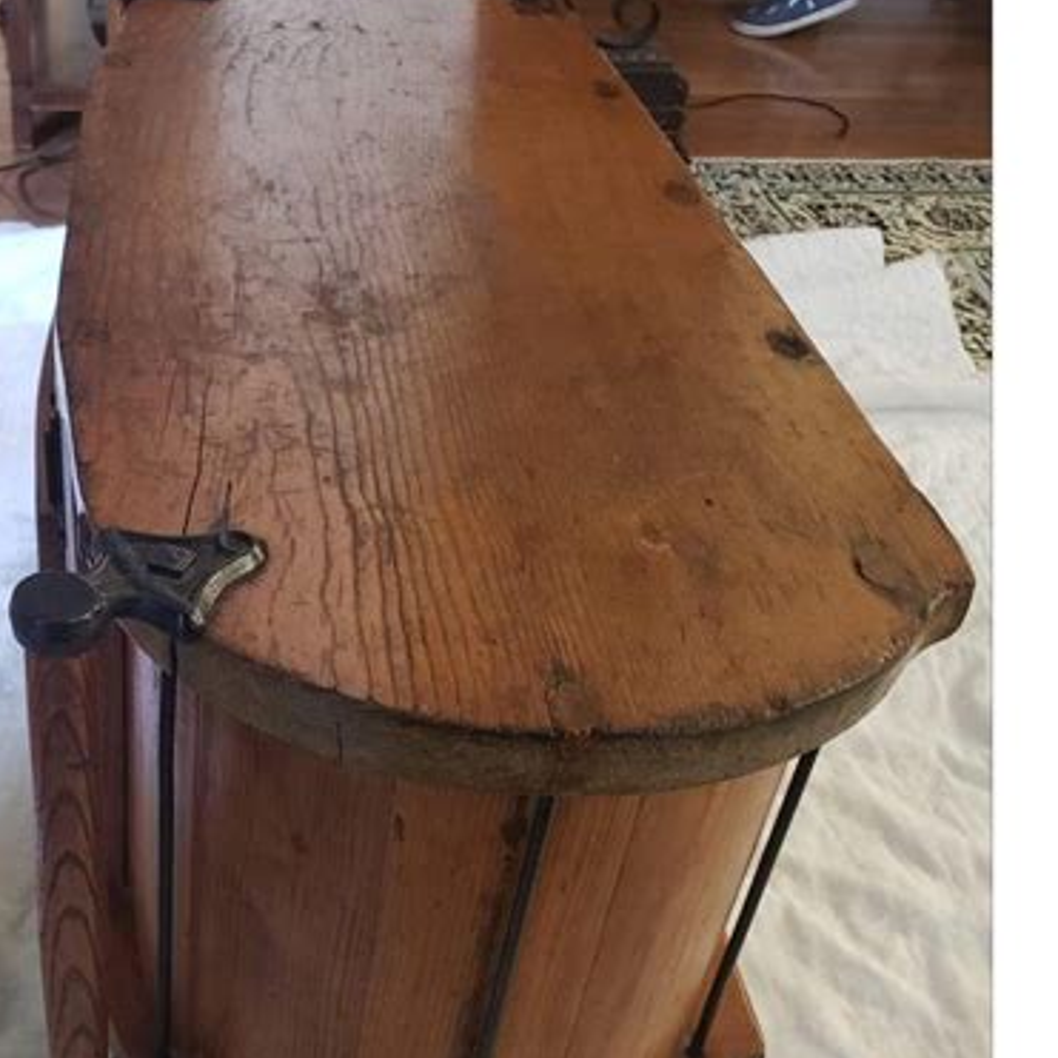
What's the camera's distance to the thin metal rod @ column 166, row 871, in metres? Reply in plain English.
Answer:
1.45 m, roughly.
Is the blue sneaker @ column 799, row 4 nearer the camera than the vertical wooden slat @ column 72, row 876, or is it the reverse? Reply in plain English.
Answer:
The vertical wooden slat is closer.
How far is the metal latch @ column 132, row 588 to the thin metal rod @ column 166, row 871, in metres? Reply in plain English.
Answer:
0.27 m
Relative to the camera, is pixel column 836, row 1025 farther off than the metal latch @ column 132, row 588?
Answer:
Yes.
From where this photo was taken, how far away is pixel column 973, row 309, in metres? Reply in plain English.
Answer:
2.95 m or so.
